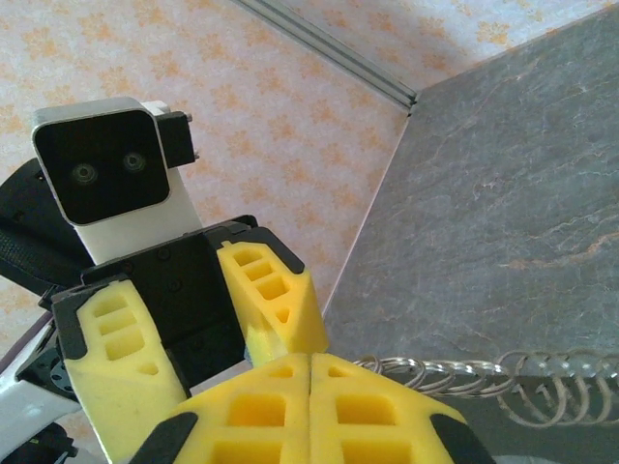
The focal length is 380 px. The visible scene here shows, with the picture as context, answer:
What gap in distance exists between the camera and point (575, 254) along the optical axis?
0.345 m

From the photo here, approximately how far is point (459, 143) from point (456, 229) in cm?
15.2

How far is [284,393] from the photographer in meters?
0.070

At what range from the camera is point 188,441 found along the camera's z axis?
0.185 ft

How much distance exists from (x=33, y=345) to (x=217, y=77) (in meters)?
0.595

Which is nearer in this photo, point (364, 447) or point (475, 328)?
point (364, 447)

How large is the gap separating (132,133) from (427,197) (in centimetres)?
51.2

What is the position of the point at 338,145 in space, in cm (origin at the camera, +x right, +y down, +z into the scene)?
(5.5, -18.1, 82.0)

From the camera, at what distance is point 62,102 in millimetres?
656

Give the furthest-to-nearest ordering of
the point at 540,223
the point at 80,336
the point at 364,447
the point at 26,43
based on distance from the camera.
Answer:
the point at 26,43 → the point at 540,223 → the point at 80,336 → the point at 364,447

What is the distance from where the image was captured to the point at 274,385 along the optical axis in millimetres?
73

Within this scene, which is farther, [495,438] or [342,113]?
[342,113]

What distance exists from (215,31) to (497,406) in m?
0.748

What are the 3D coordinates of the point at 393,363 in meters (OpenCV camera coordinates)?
(0.105, 0.178, 0.497)

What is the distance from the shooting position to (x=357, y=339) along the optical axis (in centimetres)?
61.1

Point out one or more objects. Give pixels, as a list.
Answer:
- rings (464, 372)

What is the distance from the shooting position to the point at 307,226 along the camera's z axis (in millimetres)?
819

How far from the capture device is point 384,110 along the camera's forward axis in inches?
33.13
